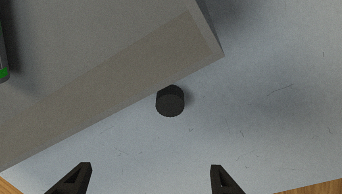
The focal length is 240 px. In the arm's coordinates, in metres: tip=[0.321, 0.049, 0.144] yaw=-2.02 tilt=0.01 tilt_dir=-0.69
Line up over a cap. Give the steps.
Cap: pixel (170, 101)
Going straight down, the gripper lands at: (161, 66)
Gap right in the picture ≈ 0.007 m
Gap up in the picture ≈ -0.021 m
Picture right, in the arm's axes = (cos(yaw), sin(yaw)) = (cos(-2.02), sin(-2.02)) = (-0.434, -0.901)
Picture up, in the arm's axes = (-sin(yaw), cos(yaw)) = (0.901, -0.434)
Move = gap right × picture right + gap up × picture up = 0.007 × (-0.434, -0.901) + (-0.021) × (0.901, -0.434) = (-0.022, 0.003) m
New position = tip + move = (0.321, 0.049) + (-0.022, 0.003) = (0.299, 0.052) m
Length of the move = √((-0.022)² + 0.003²) = 0.022 m
Lined up before the move (within 0.02 m)? 0.022 ≥ 0.02, so no
